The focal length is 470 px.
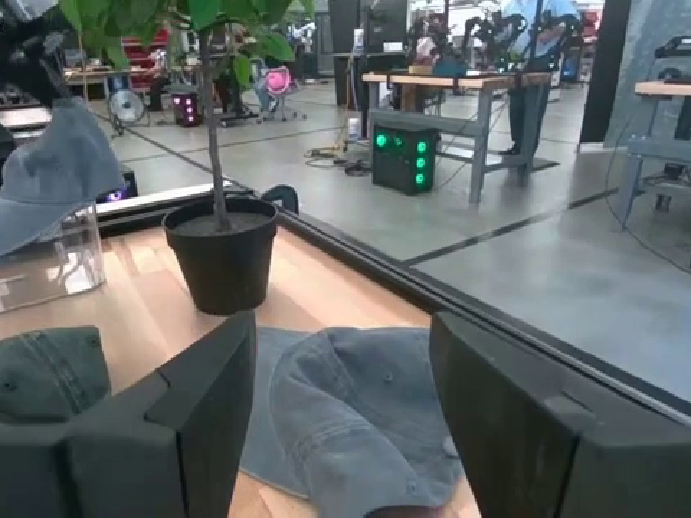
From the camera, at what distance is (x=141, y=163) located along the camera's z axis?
3.98m

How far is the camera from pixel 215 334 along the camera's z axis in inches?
3.49

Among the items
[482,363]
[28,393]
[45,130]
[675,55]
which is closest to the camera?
[482,363]

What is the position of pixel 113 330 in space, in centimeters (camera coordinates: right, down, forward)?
(-23.3, 7.1, 44.7)

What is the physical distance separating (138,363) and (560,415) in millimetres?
403

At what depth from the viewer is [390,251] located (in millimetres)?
2738

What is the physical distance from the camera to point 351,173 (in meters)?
4.15

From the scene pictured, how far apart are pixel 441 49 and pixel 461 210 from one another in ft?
3.87

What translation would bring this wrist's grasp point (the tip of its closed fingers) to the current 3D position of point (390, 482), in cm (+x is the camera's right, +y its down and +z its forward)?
(2.4, 10.6, 15.2)

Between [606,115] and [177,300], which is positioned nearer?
[177,300]

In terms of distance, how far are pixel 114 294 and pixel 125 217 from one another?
0.751 feet

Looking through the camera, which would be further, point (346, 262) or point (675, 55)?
point (675, 55)

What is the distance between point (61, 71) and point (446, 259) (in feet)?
7.73

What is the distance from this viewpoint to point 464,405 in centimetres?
9.1

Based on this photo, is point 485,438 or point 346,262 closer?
point 485,438

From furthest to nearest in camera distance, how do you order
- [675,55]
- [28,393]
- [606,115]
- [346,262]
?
[606,115], [675,55], [346,262], [28,393]

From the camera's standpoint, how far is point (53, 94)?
45.5cm

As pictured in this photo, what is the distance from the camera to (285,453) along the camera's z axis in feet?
0.98

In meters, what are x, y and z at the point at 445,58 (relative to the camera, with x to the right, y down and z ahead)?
(0.695, -1.412, 3.347)

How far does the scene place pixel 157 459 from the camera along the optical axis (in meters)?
0.05

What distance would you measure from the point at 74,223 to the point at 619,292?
243.4 centimetres

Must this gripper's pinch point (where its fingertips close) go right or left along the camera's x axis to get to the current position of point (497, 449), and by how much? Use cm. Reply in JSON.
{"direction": "right", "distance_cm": 2.5}

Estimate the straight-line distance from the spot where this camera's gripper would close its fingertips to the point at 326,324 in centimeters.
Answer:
35.9

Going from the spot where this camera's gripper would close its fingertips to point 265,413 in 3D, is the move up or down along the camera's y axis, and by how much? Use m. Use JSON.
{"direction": "down", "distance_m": 0.092}

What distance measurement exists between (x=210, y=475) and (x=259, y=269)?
41.1cm

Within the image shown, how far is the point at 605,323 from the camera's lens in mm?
2081

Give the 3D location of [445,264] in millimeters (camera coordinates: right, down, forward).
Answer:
(534, 27, 2590)
